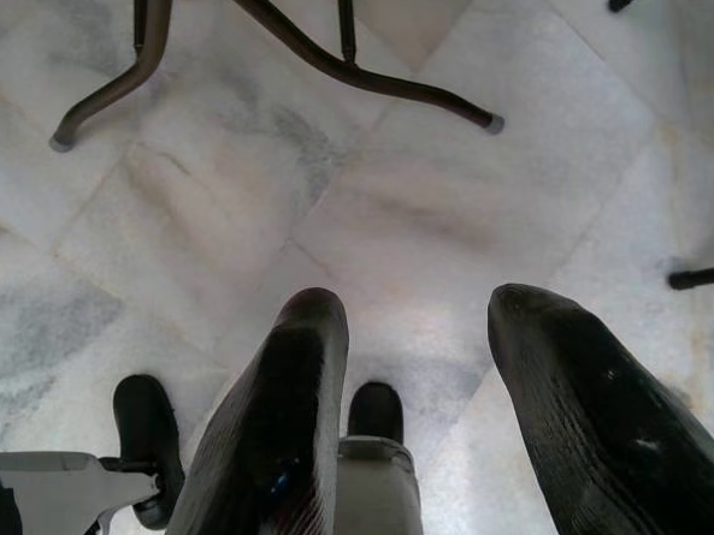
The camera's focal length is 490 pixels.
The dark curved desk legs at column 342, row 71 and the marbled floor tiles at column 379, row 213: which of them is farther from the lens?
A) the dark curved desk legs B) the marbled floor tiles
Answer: B
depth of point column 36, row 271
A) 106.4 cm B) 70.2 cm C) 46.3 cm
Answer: B
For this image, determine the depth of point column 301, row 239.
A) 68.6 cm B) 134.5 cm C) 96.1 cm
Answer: A
